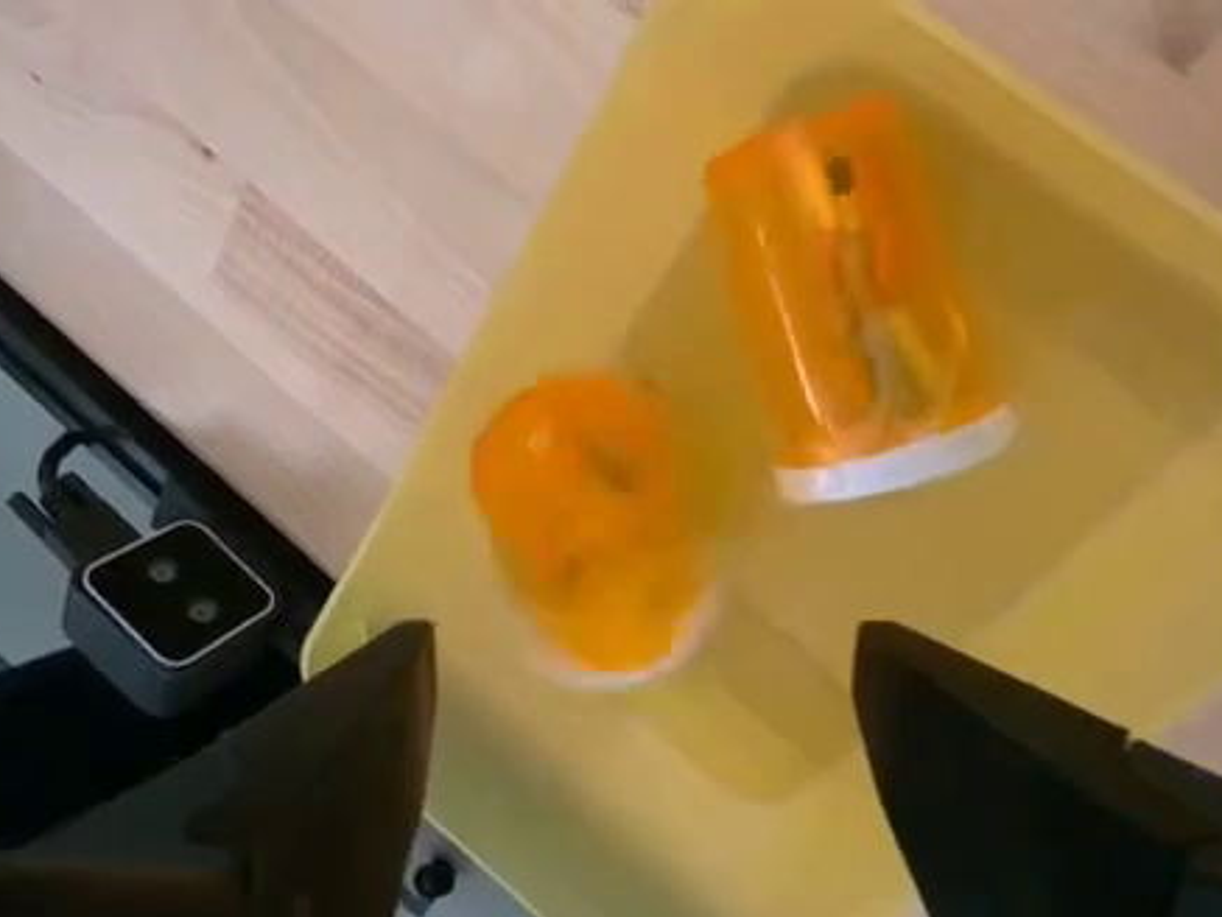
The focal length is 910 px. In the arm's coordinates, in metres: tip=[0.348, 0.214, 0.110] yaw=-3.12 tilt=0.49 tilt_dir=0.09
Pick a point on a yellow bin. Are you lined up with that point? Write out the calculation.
Yellow bin: pixel (1142, 532)
Where the gripper would land: (815, 479)
Error right in the image ≈ 0.058 m
Error up in the image ≈ -0.018 m
Image right, in the arm's axes = (cos(yaw), sin(yaw)) = (cos(-3.12), sin(-3.12)) = (-1.000, -0.022)
Image up, in the arm's axes = (-sin(yaw), cos(yaw)) = (0.022, -1.000)
Move = error right × image right + error up × image up = 0.058 × (-1.000, -0.022) + (-0.018) × (0.022, -1.000) = (-0.058, 0.017) m
New position = tip + move = (0.348, 0.214) + (-0.058, 0.017) = (0.290, 0.231) m
Distance to move = √((-0.058)² + 0.017²) = 0.060 m
Lined up (within 0.02 m)? 0.060 ≥ 0.02, so no
